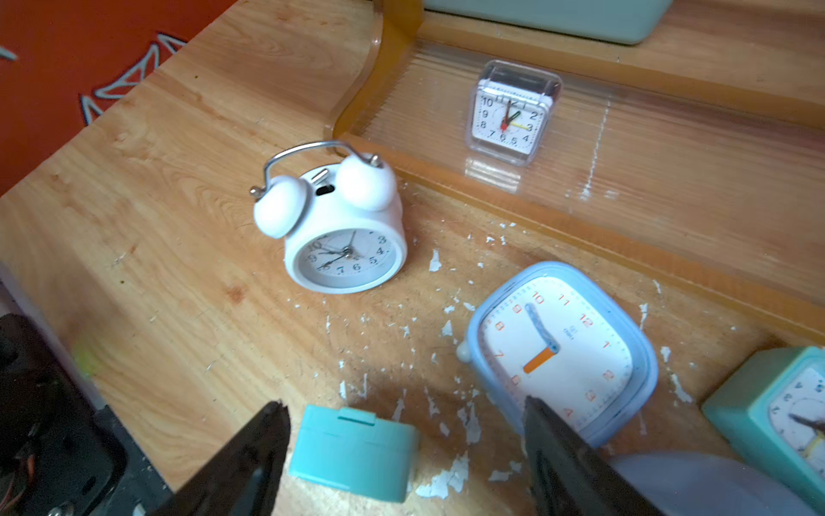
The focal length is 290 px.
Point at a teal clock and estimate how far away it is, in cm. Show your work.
Location: (353, 450)
Edges: (298, 436), (413, 467)
Apparent span = √((413 - 298)² + (467 - 436)²) = 119 px
Actual span ≈ 6.0 cm
Distance = focal length × actual span / apparent span = 290 × 6.0 / 119 = 14.6 cm
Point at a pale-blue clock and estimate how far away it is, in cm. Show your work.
Location: (563, 352)
Edges: (500, 411), (618, 306)
Apparent span = √((618 - 500)² + (411 - 306)²) = 158 px
Actual span ≈ 9.3 cm
Distance = focal length × actual span / apparent span = 290 × 9.3 / 158 = 17.1 cm
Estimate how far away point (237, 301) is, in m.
0.252
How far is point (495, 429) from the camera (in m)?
0.190
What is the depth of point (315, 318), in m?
0.237
